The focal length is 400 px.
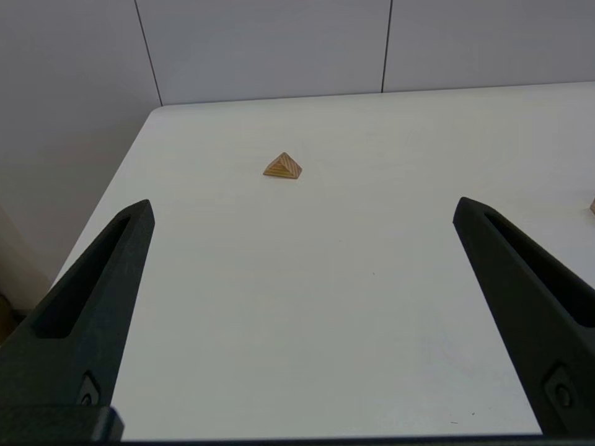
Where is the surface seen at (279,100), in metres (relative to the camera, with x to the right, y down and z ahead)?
(-0.034, -0.219, 0.716)

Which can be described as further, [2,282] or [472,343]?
[2,282]

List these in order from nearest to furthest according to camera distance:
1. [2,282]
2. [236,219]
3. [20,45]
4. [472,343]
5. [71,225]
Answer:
[472,343], [236,219], [20,45], [71,225], [2,282]

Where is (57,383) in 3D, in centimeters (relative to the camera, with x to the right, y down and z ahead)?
(-3.9, 2.6, 6.3)

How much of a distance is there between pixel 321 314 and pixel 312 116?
1.310 feet

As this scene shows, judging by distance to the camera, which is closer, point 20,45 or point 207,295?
point 207,295

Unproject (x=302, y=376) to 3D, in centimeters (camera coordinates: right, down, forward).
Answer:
(0.4, 11.9, 31.0)

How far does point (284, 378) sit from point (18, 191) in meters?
0.825

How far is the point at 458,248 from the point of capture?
1.354ft

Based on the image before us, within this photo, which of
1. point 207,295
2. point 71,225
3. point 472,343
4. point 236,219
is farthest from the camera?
point 71,225

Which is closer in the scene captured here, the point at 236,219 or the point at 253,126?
the point at 236,219

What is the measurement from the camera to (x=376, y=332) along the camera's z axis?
0.339 m

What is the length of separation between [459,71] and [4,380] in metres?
0.780

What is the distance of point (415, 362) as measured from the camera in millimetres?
317

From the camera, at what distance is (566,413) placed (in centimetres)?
7.8

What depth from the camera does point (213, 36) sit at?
656mm

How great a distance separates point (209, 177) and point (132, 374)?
0.933 feet

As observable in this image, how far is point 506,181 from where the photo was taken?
1.643ft

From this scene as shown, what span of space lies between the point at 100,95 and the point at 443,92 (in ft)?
2.017

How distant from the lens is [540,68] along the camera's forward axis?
2.327ft

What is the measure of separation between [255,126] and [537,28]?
0.488 metres

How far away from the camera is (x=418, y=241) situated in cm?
42.3

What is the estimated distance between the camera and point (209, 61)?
0.681 m
